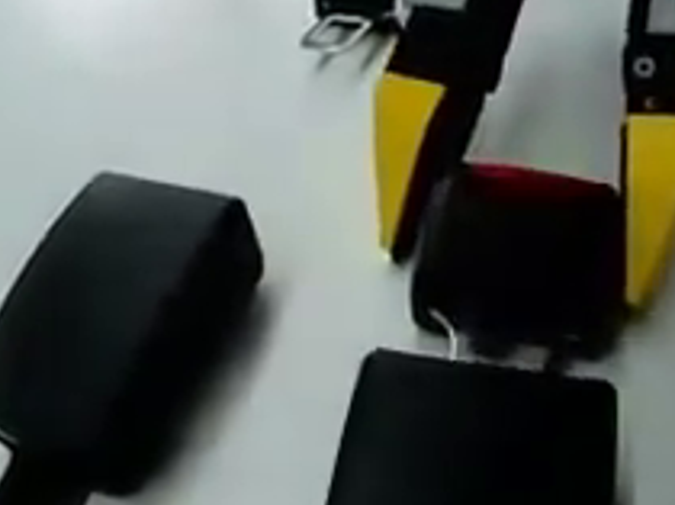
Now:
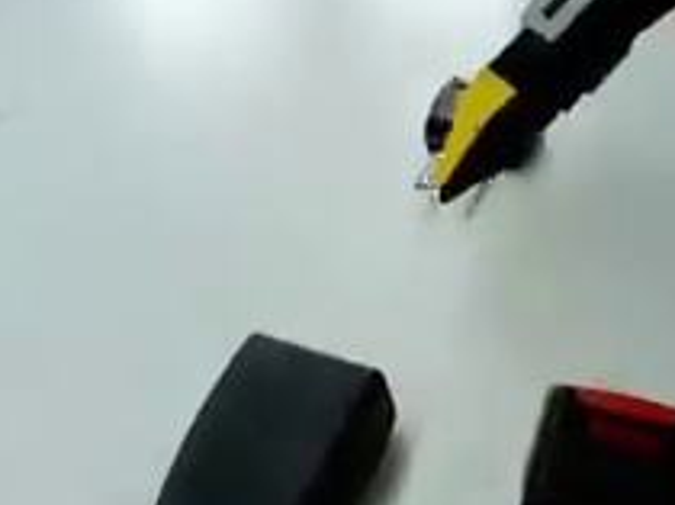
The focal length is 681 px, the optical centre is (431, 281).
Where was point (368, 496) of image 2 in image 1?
[225, 353]
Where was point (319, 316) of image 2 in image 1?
[185, 176]
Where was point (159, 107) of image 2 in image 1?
[40, 4]
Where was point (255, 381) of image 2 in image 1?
[95, 219]
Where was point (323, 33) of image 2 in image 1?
out of view
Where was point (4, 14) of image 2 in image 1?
out of view
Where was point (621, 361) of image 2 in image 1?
hidden
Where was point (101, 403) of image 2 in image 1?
out of view
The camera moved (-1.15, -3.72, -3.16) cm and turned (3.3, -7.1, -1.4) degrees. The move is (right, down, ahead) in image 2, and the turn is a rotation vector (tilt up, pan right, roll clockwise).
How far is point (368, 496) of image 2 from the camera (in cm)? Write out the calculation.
Same point in image 1: (225, 353)
Lens distortion: too large to triangulate
Depth ≈ 20.0 cm
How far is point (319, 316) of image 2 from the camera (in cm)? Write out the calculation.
Same point in image 1: (185, 176)
Lens distortion: too large to triangulate
Depth ≈ 25.5 cm
